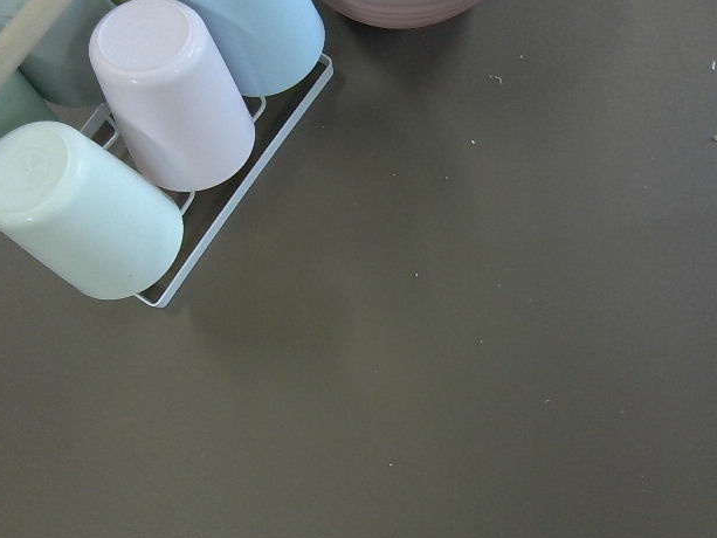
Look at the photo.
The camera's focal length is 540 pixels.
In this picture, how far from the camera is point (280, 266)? 402mm
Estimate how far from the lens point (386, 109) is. 420mm
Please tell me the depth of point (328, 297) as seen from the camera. 396mm
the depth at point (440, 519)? 366mm
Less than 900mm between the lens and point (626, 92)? yes
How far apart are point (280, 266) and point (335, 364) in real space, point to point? 83mm
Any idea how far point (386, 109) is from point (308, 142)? 65mm
